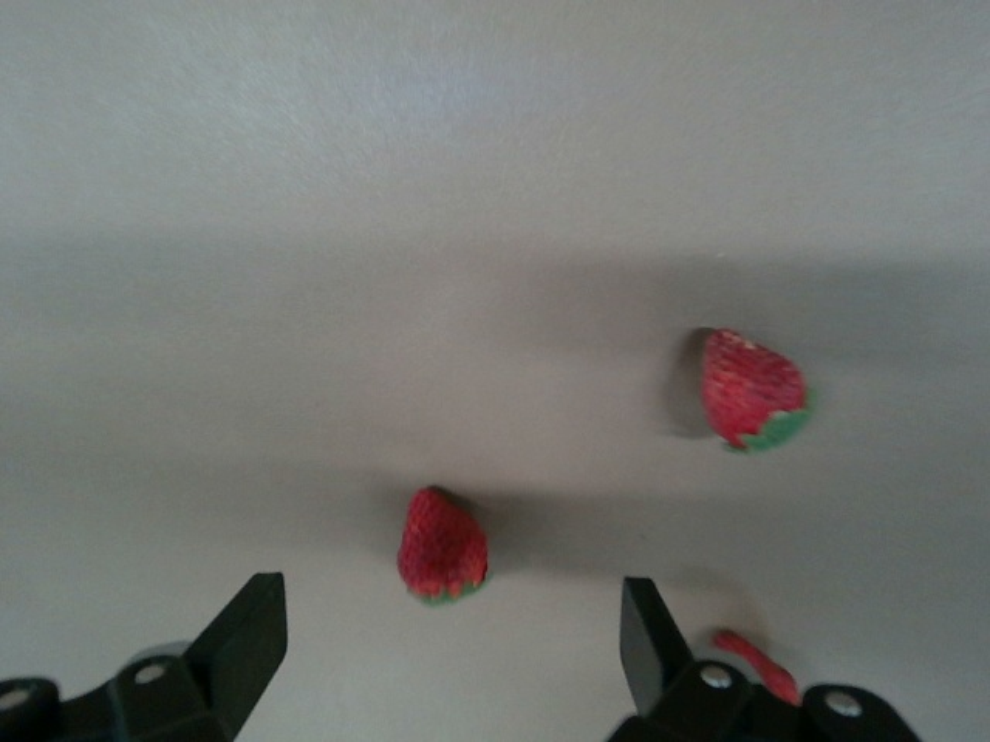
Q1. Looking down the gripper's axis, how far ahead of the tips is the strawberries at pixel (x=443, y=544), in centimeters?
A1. 4 centimetres.

